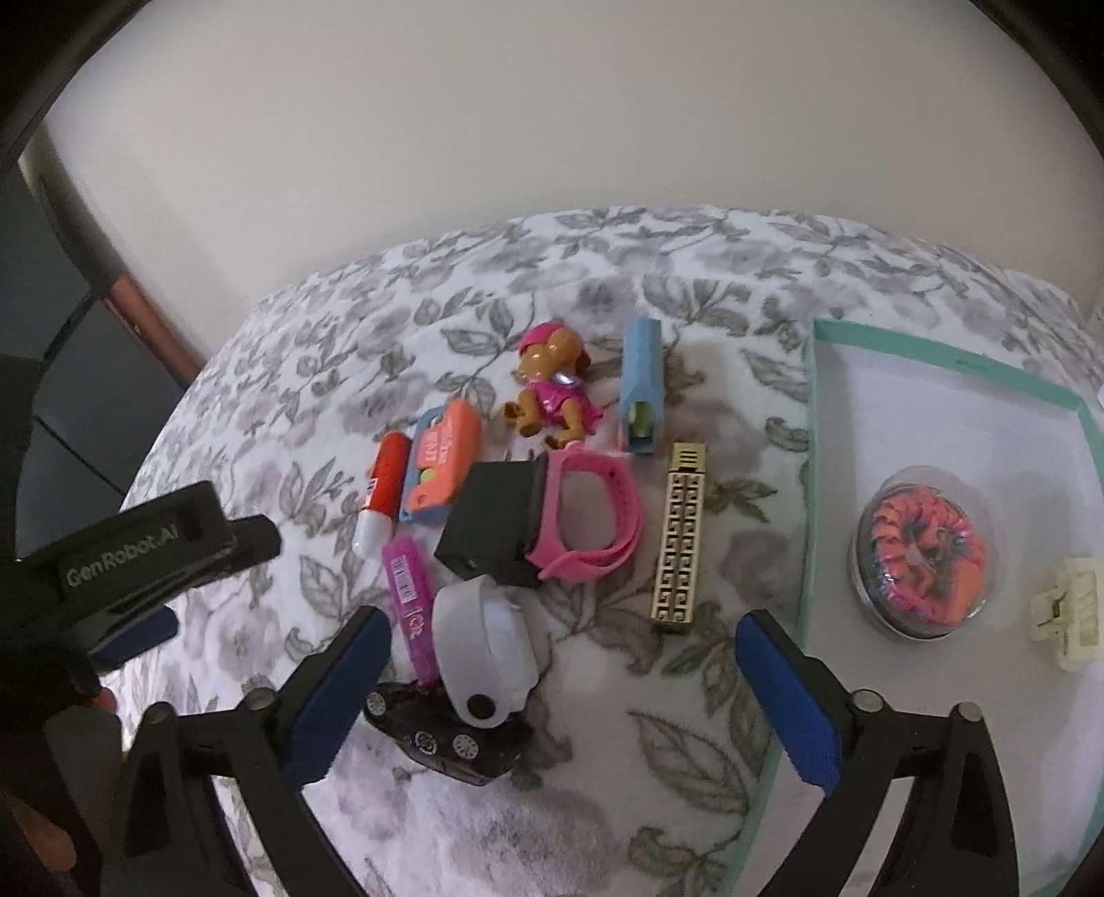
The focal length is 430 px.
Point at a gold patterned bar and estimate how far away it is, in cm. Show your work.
Position in the image: (680, 539)
Endpoints: (659, 534), (700, 540)
Apparent size = √((700 − 659)² + (540 − 534)²) = 41 px
Real size ≈ 1.6 cm
Distance from the camera = focal length × real size ÷ apparent size = 430 × 1.6 ÷ 41 = 16.8 cm
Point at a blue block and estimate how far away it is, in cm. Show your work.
Position in the image: (642, 387)
Endpoints: (620, 384), (664, 386)
Apparent size = √((664 − 620)² + (386 − 384)²) = 44 px
Real size ≈ 1.9 cm
Distance from the camera = focal length × real size ÷ apparent size = 430 × 1.9 ÷ 44 = 18.6 cm
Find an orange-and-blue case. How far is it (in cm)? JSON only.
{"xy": [442, 463], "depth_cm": 20.9}
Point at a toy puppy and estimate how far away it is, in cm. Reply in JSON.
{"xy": [553, 394], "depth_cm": 21.1}
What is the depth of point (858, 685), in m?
0.121
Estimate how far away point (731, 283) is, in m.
0.236
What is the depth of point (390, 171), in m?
0.399
